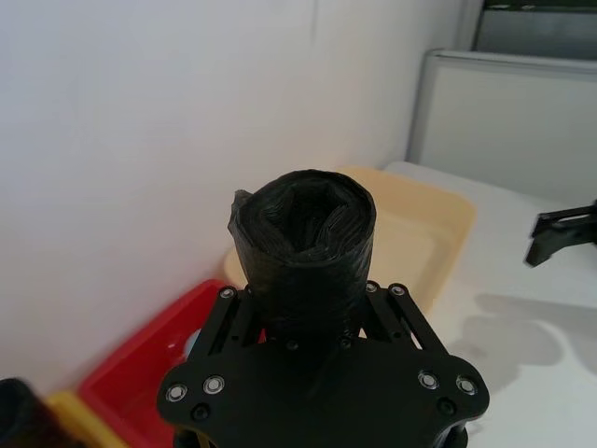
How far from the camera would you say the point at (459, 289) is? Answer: 49.8 cm.
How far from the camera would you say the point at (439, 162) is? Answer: 76.9 cm.
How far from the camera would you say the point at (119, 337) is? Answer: 37.6 cm.
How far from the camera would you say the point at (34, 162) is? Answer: 26.7 cm.
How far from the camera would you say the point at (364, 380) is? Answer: 11.0 cm.
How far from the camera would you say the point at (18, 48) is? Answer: 24.2 cm.
